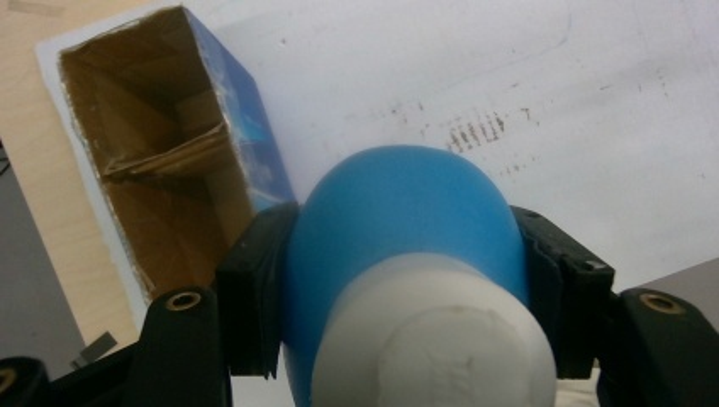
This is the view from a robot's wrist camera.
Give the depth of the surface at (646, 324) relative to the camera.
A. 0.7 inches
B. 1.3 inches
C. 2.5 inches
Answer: C
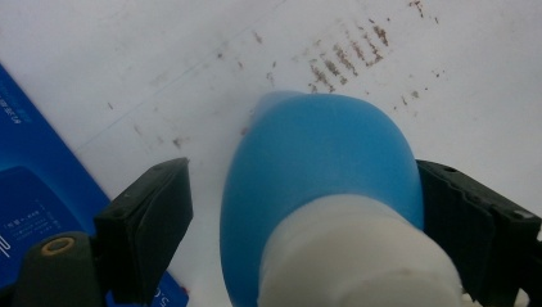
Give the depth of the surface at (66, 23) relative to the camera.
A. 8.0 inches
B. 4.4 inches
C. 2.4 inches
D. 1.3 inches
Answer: A
